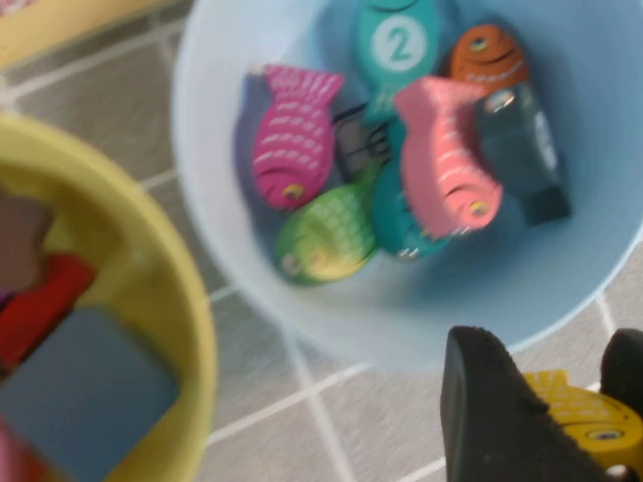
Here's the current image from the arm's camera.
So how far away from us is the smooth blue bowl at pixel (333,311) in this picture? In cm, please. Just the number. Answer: 16.8
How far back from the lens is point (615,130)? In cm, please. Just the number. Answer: 15.9
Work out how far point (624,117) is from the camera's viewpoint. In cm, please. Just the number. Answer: 15.7
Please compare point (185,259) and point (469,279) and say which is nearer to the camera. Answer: point (185,259)
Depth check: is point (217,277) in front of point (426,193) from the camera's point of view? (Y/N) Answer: N
